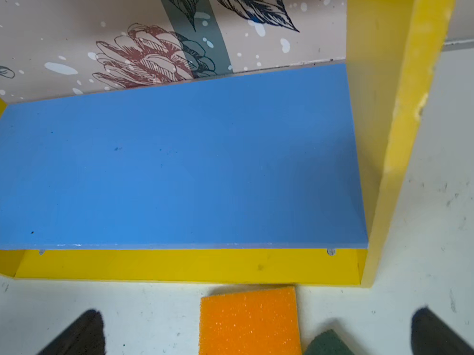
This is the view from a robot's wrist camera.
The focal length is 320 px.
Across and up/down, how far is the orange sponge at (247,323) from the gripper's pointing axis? 12 mm left, then 243 mm down.
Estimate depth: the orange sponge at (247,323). 361 mm.
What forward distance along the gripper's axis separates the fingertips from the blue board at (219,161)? 230 mm.
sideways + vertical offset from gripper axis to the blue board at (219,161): 42 mm left, then 78 mm down.
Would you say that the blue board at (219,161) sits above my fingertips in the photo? Yes.
